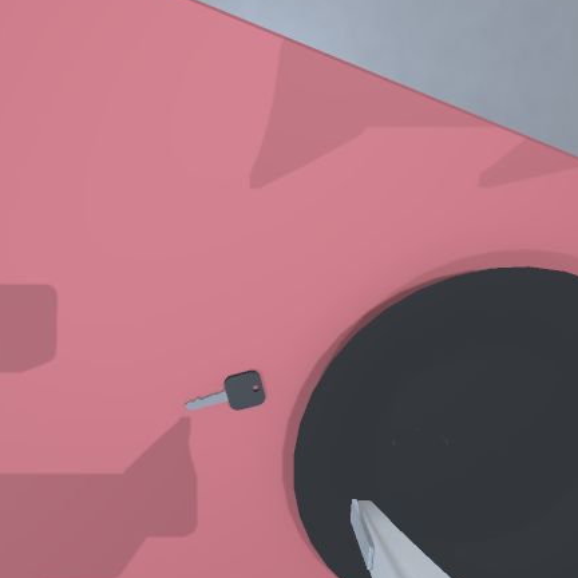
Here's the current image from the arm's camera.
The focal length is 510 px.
planar gripper move to the point at (254, 151) (inches; positive means right and down)	1.2, -3.2
planar gripper move to the point at (15, 86) (inches; use signs: + is right and down)	-3.5, -4.5
lateral correction for the plate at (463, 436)	right
